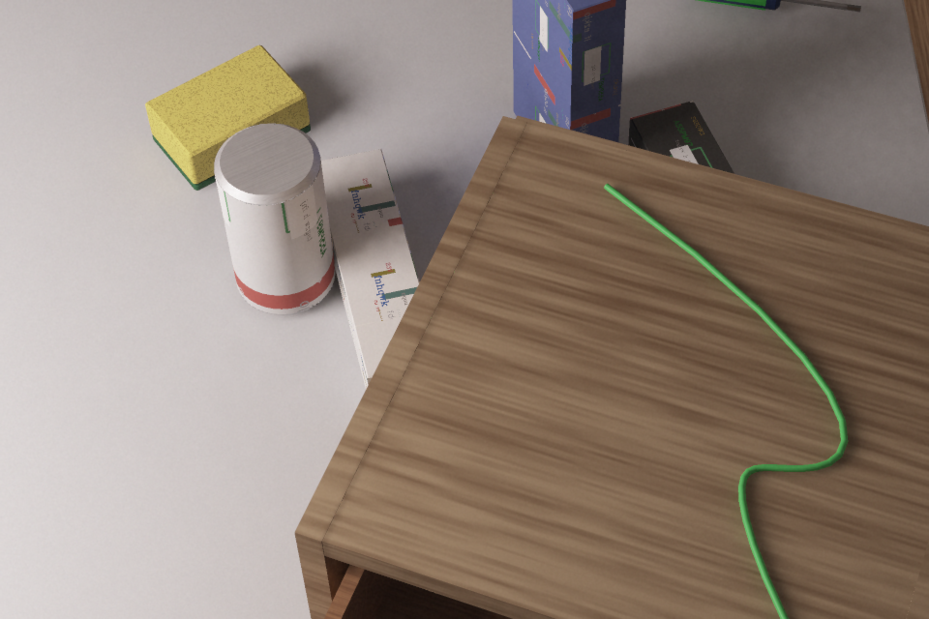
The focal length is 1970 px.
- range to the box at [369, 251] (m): 1.3
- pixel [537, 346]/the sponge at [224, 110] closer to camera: pixel [537, 346]
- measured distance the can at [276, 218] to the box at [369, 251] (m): 0.1
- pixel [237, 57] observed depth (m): 1.4
